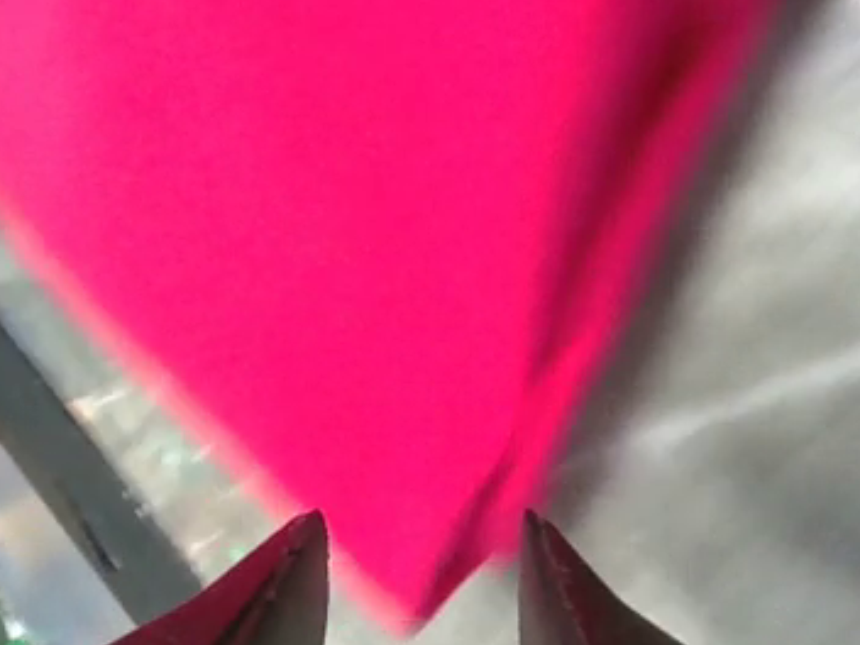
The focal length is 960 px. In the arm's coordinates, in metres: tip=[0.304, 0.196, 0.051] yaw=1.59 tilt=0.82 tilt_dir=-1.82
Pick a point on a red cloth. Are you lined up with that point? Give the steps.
Red cloth: pixel (345, 118)
Spot straight below the gripper: (550, 450)
Gap right in the picture ≈ -0.040 m
Gap up in the picture ≈ 0.049 m
Picture right, in the arm's axes = (cos(yaw), sin(yaw)) = (cos(1.59), sin(1.59)) = (-0.019, 1.000)
Picture up, in the arm's axes = (-sin(yaw), cos(yaw)) = (-1.000, -0.019)
Move = gap right × picture right + gap up × picture up = -0.040 × (-0.019, 1.000) + 0.049 × (-1.000, -0.019) = (-0.048, -0.041) m
Target = tip + move = (0.304, 0.196) + (-0.048, -0.041) = (0.256, 0.155) m
Distance to move = √((-0.048)² + (-0.041)²) = 0.063 m
Lined up (within 0.02 m)? 0.063 ≥ 0.02, so no
